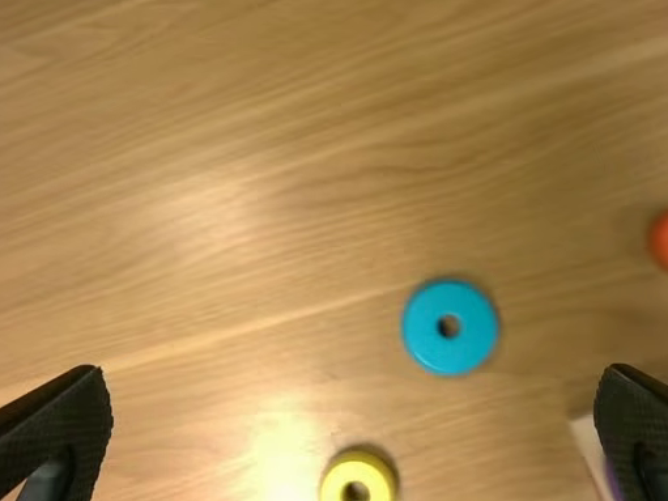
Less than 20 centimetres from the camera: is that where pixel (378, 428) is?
no
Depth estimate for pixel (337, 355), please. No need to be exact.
roughly 36 centimetres
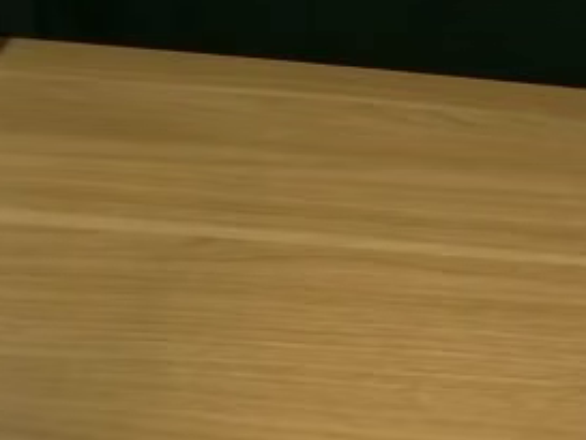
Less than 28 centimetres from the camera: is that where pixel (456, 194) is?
no
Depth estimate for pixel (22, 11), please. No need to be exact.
roughly 71 centimetres
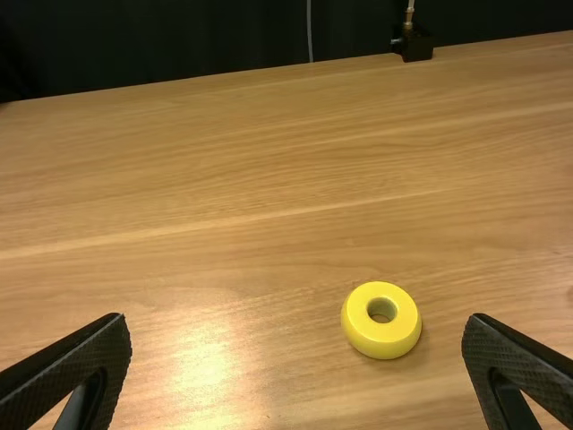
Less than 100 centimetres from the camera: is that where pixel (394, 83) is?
yes
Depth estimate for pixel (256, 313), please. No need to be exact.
roughly 24 centimetres
